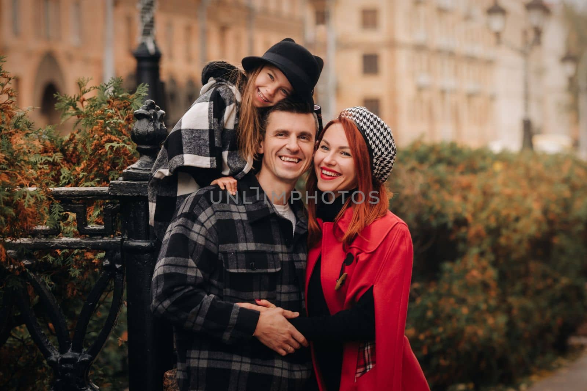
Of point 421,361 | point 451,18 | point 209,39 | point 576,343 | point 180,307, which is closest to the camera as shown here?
point 180,307

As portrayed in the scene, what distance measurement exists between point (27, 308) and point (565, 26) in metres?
81.1

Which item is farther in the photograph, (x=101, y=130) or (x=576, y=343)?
(x=576, y=343)

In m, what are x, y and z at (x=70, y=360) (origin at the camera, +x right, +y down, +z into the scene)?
(-1.04, 0.77, 3.42)

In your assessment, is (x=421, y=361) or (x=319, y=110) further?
(x=421, y=361)

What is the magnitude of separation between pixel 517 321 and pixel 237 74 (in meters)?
5.19

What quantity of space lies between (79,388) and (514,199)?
5434mm

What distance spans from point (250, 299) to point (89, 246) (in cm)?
84

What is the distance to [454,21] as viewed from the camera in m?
64.4

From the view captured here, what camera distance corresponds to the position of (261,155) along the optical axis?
129 inches

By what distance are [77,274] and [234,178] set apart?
3.28 ft

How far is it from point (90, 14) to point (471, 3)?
4455 cm

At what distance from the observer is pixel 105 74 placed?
1148 inches

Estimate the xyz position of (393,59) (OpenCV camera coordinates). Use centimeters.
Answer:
(787, -1071, 5800)

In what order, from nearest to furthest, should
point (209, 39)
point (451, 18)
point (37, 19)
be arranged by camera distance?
point (37, 19)
point (209, 39)
point (451, 18)

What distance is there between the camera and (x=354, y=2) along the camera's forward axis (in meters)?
59.6

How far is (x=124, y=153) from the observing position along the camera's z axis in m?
3.70

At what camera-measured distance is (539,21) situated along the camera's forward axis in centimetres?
1838

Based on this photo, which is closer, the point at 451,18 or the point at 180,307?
the point at 180,307

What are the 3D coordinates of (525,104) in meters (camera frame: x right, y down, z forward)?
(6.03, -2.36, 19.06)

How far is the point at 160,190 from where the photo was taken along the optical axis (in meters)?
3.19

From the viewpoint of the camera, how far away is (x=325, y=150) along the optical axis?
10.8ft

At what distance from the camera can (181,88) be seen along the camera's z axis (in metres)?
38.1
